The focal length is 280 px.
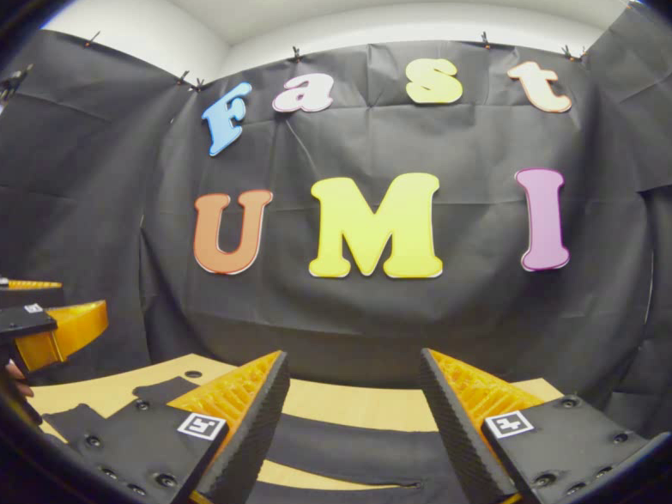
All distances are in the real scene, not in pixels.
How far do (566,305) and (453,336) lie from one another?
34.3 cm

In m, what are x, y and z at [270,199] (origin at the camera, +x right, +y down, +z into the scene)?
(-0.199, -0.178, 0.801)

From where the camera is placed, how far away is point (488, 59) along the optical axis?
24.99 inches

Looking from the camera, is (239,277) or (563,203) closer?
(563,203)

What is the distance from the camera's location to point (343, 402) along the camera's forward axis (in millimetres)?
601

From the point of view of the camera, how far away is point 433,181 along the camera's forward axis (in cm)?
66.6

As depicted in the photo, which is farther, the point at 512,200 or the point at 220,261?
the point at 220,261

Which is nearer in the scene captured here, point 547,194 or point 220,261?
point 547,194

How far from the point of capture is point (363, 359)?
0.697 meters

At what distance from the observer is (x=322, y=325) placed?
0.723 m

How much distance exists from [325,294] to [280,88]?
0.871 m

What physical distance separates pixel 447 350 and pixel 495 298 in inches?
7.79

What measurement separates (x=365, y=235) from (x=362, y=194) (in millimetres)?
129

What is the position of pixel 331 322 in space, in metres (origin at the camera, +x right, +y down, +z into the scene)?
(-0.013, 0.215, 0.717)

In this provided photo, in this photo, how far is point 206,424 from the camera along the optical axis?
66mm

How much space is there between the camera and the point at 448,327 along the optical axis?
630mm

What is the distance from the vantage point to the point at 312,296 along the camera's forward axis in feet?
2.404
